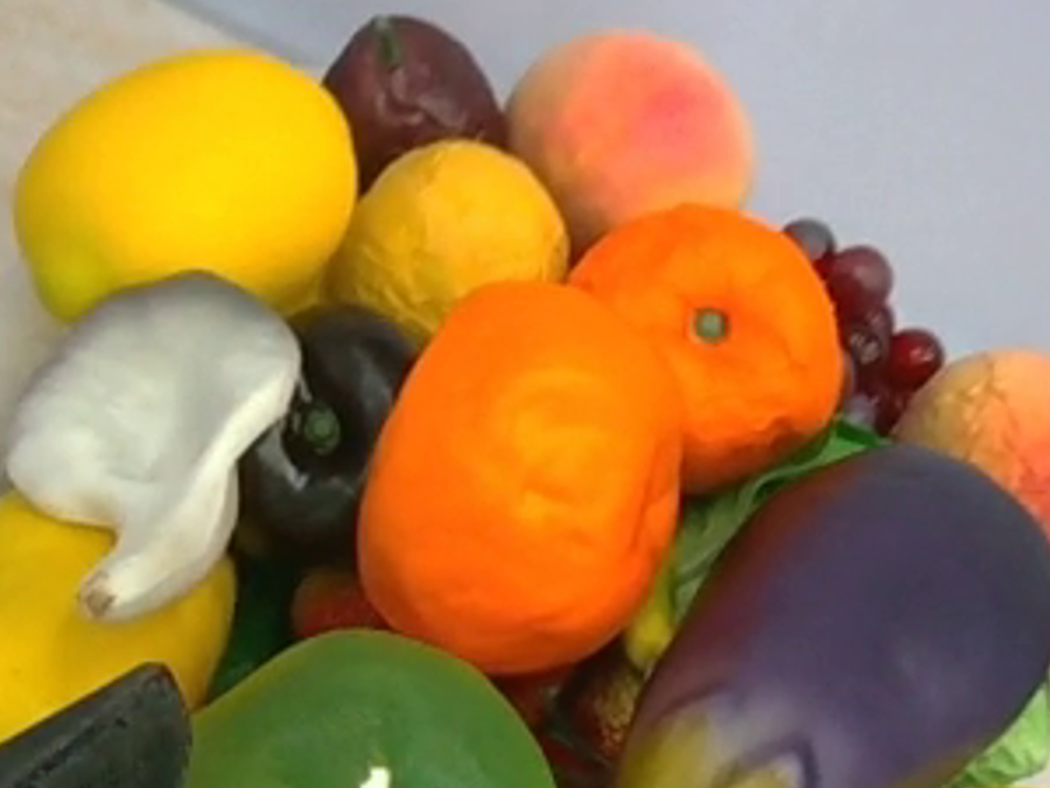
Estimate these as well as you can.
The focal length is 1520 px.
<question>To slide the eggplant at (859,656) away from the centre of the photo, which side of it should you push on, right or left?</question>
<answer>left</answer>
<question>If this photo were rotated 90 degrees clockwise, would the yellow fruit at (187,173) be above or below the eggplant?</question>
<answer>above</answer>
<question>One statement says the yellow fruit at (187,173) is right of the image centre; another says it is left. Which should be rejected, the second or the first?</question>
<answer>the first</answer>
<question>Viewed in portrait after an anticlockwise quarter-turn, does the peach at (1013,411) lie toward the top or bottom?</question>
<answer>top</answer>
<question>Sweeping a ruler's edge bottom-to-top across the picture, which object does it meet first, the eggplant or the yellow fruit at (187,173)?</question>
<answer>the eggplant</answer>
